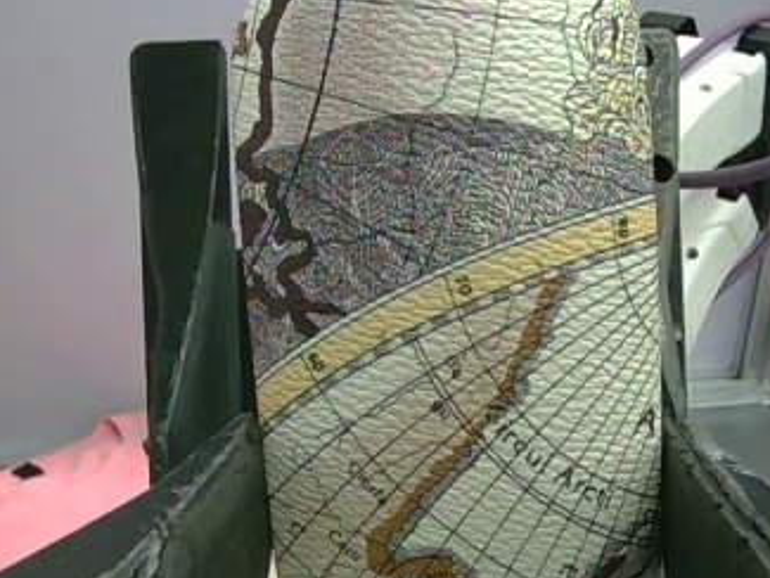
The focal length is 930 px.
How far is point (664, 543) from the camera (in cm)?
14.2
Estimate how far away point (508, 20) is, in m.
0.12
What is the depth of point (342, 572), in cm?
13.2
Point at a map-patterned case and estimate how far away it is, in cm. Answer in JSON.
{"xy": [444, 133], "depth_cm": 11.7}
